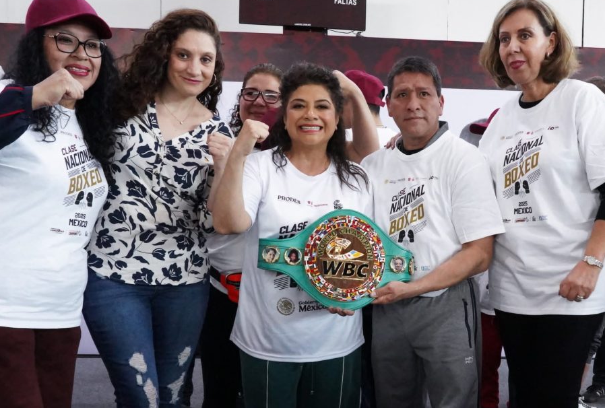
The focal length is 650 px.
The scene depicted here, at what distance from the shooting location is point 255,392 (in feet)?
6.83

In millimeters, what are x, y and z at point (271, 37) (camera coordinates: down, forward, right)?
(-1293, 5047, -238)

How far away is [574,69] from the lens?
2.23m

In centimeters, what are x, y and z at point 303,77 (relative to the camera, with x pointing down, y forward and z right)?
(-42, 219, 0)

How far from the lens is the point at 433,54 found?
524 centimetres

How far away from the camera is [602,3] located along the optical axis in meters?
5.51

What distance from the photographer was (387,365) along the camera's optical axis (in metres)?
2.21

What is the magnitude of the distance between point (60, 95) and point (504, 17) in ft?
4.88

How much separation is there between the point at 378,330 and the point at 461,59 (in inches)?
140

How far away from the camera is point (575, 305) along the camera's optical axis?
6.64ft

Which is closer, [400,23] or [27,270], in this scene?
[27,270]

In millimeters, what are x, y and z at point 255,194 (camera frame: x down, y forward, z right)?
(-31, 2077, -152)

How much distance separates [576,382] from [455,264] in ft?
1.69

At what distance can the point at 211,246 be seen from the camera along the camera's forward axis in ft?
8.24

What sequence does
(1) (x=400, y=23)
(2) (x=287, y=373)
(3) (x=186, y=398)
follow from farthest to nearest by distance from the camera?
1. (1) (x=400, y=23)
2. (3) (x=186, y=398)
3. (2) (x=287, y=373)

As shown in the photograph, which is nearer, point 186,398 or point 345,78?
point 345,78

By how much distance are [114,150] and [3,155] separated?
39cm

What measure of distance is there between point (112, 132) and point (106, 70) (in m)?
0.20

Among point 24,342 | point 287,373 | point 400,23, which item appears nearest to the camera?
point 24,342

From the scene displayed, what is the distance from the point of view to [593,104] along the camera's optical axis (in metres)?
2.06

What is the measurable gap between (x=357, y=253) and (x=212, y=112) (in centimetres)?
71

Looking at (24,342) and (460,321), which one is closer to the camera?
(24,342)

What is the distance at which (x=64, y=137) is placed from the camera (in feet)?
5.99
